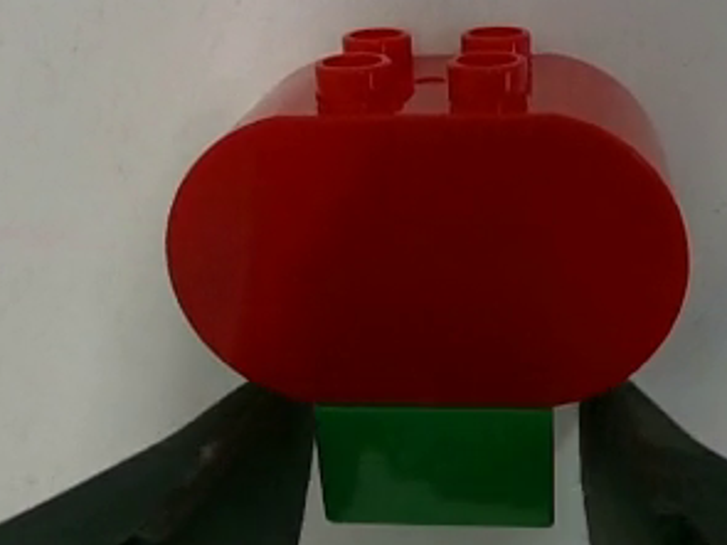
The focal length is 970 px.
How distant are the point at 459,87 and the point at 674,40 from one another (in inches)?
1.60

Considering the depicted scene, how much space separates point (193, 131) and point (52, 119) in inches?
0.84

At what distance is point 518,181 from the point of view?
10.1cm

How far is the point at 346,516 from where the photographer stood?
133mm

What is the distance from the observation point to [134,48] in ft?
0.47

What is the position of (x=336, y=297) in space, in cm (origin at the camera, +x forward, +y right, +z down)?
(11.2, -0.3, 0.3)

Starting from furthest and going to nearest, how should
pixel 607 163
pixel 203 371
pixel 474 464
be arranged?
pixel 203 371 > pixel 474 464 > pixel 607 163

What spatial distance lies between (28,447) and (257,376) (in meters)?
0.08

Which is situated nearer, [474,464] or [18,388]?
[474,464]

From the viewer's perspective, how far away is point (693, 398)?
14.9 cm

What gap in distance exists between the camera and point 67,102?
0.15m

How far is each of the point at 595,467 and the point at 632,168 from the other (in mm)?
43

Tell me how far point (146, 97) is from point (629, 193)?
7.7cm

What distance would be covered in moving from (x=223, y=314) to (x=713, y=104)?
0.07m

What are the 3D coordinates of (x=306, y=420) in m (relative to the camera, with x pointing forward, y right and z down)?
(0.144, -0.008, 0.022)

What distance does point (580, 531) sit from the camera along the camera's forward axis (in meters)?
0.16

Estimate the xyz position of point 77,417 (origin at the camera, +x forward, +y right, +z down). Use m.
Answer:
(0.172, -0.049, 0.025)

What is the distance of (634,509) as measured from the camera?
92mm

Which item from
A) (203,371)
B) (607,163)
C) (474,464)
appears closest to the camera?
(607,163)

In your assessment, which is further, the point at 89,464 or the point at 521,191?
the point at 89,464

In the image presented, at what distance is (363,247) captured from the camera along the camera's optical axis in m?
0.11

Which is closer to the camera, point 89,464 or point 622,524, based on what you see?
point 622,524

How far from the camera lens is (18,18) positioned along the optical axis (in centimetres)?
14.4
